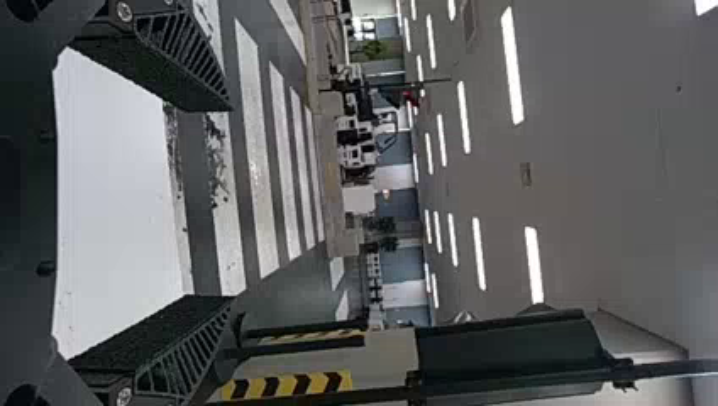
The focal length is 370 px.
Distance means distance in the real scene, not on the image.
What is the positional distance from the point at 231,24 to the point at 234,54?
0.26m

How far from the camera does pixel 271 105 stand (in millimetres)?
3964

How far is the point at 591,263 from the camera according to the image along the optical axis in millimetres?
2911

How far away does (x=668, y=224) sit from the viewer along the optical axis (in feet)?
6.84

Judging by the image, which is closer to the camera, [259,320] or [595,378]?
[595,378]

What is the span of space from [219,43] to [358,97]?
23.029 ft

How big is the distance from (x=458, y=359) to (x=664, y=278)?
1569 millimetres

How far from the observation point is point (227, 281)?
2.46 m

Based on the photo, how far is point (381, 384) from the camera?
214.8 centimetres

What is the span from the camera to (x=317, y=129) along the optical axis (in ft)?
22.19

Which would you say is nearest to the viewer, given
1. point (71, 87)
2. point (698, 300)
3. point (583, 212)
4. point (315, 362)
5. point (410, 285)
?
point (71, 87)

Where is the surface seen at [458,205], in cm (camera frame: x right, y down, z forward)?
(195.7, 8.6, 772.5)

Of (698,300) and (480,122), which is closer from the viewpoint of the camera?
(698,300)

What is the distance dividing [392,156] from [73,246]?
11602 millimetres

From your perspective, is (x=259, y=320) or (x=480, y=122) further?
(x=480, y=122)

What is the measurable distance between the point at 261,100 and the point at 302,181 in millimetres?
1640

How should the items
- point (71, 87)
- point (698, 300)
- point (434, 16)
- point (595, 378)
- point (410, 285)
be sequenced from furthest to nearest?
point (410, 285) > point (434, 16) > point (698, 300) > point (595, 378) > point (71, 87)

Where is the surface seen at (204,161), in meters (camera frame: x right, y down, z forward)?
(-1.009, -0.251, 2.303)

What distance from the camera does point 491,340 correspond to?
148.8cm

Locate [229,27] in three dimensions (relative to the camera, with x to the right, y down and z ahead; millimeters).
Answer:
(-1094, -1407, 2957)

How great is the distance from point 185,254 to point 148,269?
5.306ft

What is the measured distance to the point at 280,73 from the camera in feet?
14.83

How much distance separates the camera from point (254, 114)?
3.37m
